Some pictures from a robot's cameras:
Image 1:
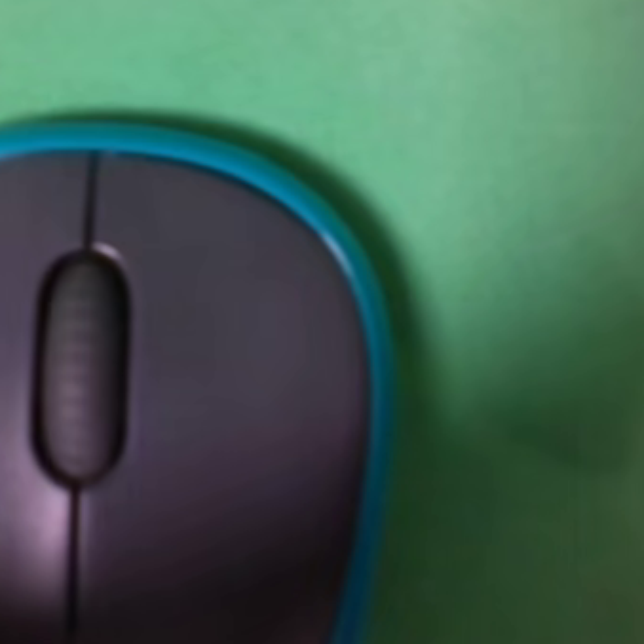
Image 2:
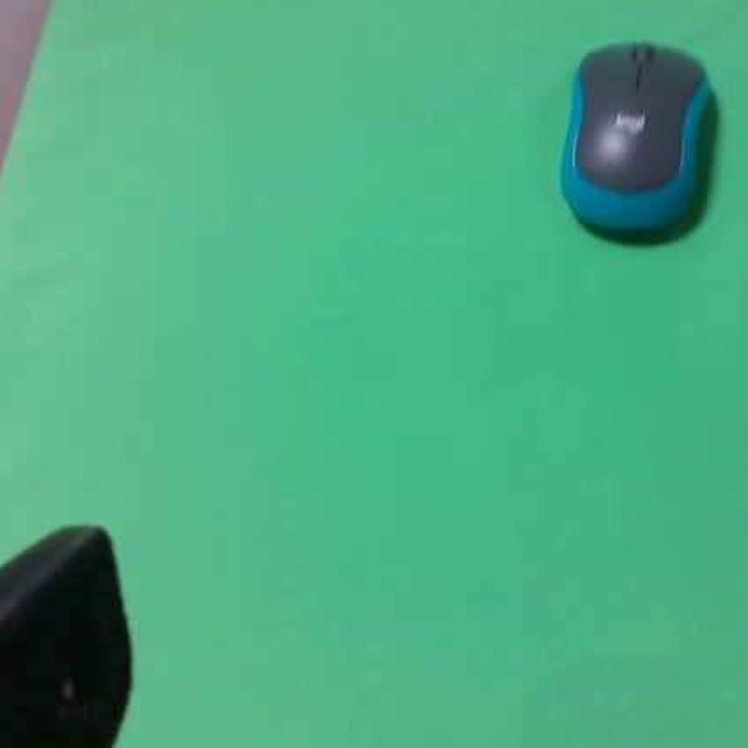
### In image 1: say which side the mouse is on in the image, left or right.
left

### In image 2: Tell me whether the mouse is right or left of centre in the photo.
right

